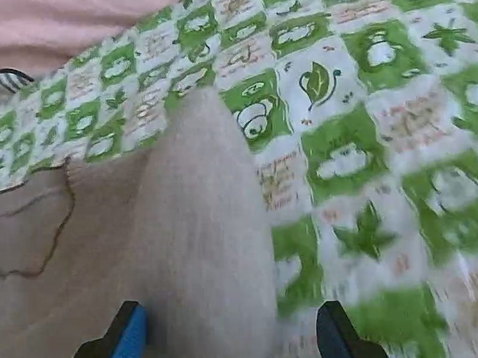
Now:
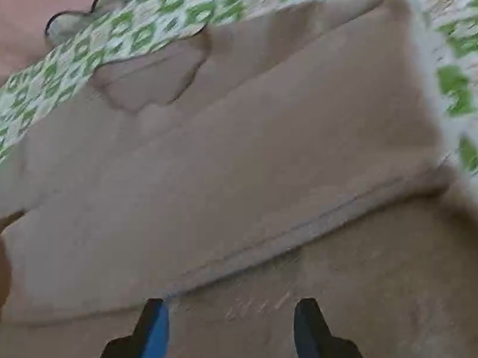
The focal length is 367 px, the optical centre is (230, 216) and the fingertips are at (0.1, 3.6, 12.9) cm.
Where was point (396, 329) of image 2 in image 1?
out of view
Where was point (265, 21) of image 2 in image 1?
[142, 153]
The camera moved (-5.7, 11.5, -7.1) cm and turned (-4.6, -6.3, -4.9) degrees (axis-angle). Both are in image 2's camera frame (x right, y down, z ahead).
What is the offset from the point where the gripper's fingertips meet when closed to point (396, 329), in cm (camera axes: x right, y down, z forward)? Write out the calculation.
Same point in image 1: out of view, so can't triangulate
Depth by eye ≈ 12.7 cm
Right of the camera ≈ 6.4 cm
Down from the camera ≈ 4.4 cm
From the fingertips = (right, down, depth) - fingertips = (6.4, 4.4, 12.7) - (0.1, 3.6, 12.9) = (6.3, 0.8, -0.2) cm
Would the fingertips close on that exact spot? no
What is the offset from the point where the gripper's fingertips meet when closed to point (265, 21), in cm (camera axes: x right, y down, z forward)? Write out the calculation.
Same point in image 1: (142, 153)
Lens distortion: too large to triangulate
Depth by eye ≈ 29.3 cm
Right of the camera ≈ 3.1 cm
Down from the camera ≈ -17.3 cm
From the fingertips = (right, down, depth) - fingertips = (3.1, -17.3, 29.3) - (0.1, 3.6, 12.9) = (3.0, -20.9, 16.4) cm
Would the fingertips close on that exact spot? no
